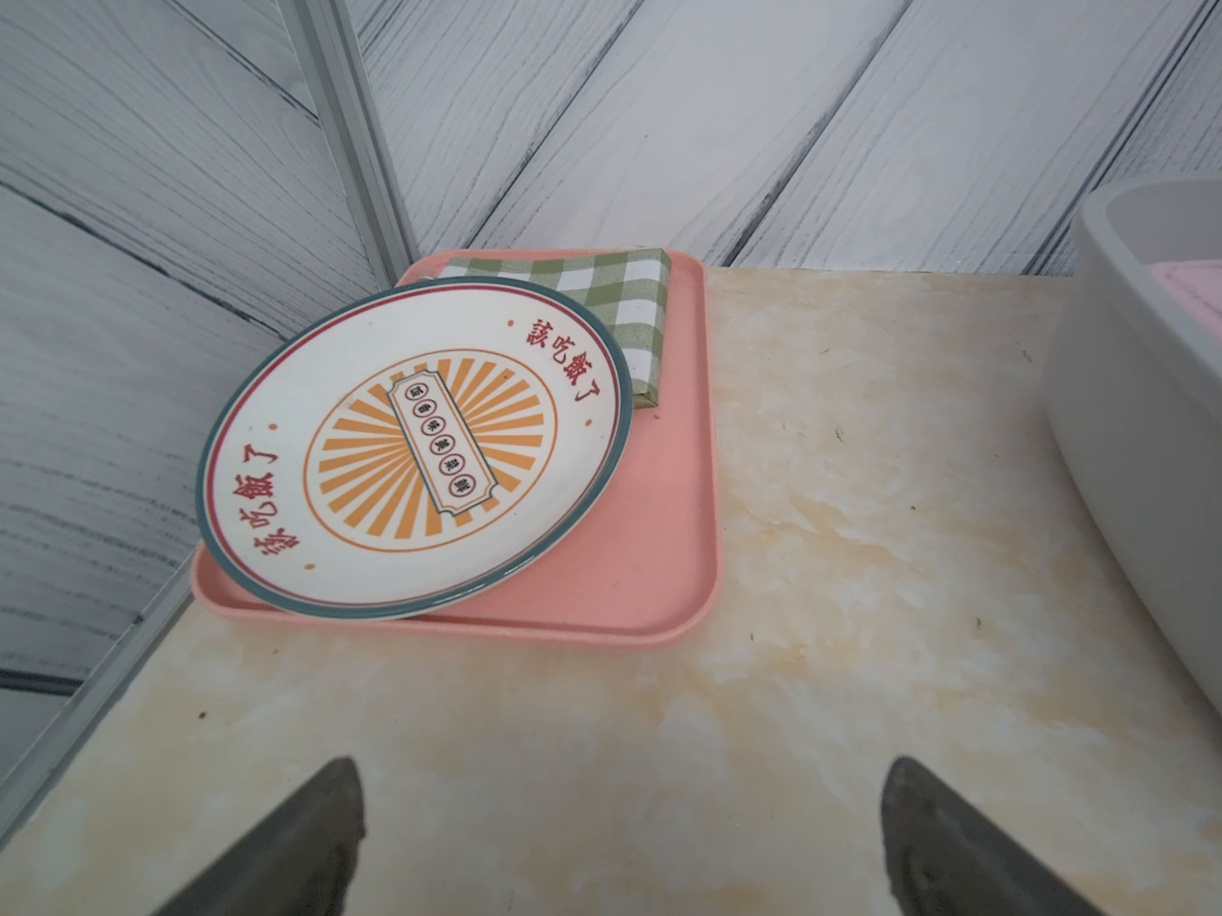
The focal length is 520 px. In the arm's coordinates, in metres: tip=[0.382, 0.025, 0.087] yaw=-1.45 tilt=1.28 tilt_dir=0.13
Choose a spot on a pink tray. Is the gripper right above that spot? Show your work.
Pink tray: at (625, 582)
Where the gripper would land: (610, 875)
Gap right in the image ≈ 0.007 m
Gap up in the image ≈ 0.092 m
Image right, in the arm's axes = (cos(yaw), sin(yaw)) = (cos(-1.45), sin(-1.45)) = (0.121, -0.993)
Image up, in the arm's axes = (-sin(yaw), cos(yaw)) = (0.993, 0.121)
Move = gap right × image right + gap up × image up = 0.007 × (0.121, -0.993) + 0.092 × (0.993, 0.121) = (0.092, 0.004) m
Target = tip + move = (0.382, 0.025) + (0.092, 0.004) = (0.474, 0.029) m
Length of the move = √(0.092² + 0.004²) = 0.092 m
Lined up (within 0.02 m)? 0.092 ≥ 0.02, so no
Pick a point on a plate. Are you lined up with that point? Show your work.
Plate: at (412, 450)
Where the gripper would land: (610, 875)
Gap right in the image ≈ -0.095 m
Gap up in the image ≈ 0.158 m
Image right, in the arm's axes = (cos(yaw), sin(yaw)) = (cos(-1.45), sin(-1.45)) = (0.121, -0.993)
Image up, in the arm's axes = (-sin(yaw), cos(yaw)) = (0.993, 0.121)
Move = gap right × image right + gap up × image up = -0.095 × (0.121, -0.993) + 0.158 × (0.993, 0.121) = (0.145, 0.113) m
Target = tip + move = (0.382, 0.025) + (0.145, 0.113) = (0.527, 0.138) m
Length of the move = √(0.145² + 0.113²) = 0.184 m
Lined up (within 0.02 m)? 0.184 ≥ 0.02, so no
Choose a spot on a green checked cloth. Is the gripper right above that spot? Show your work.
Green checked cloth: at (621, 284)
Where the gripper would land: (610, 875)
Gap right in the image ≈ 0.011 m
Gap up in the image ≈ 0.294 m
Image right, in the arm's axes = (cos(yaw), sin(yaw)) = (cos(-1.45), sin(-1.45)) = (0.121, -0.993)
Image up, in the arm's axes = (-sin(yaw), cos(yaw)) = (0.993, 0.121)
Move = gap right × image right + gap up × image up = 0.011 × (0.121, -0.993) + 0.294 × (0.993, 0.121) = (0.293, 0.025) m
Target = tip + move = (0.382, 0.025) + (0.293, 0.025) = (0.675, 0.050) m
Length of the move = √(0.293² + 0.025²) = 0.294 m
Lined up (within 0.02 m)? 0.294 ≥ 0.02, so no
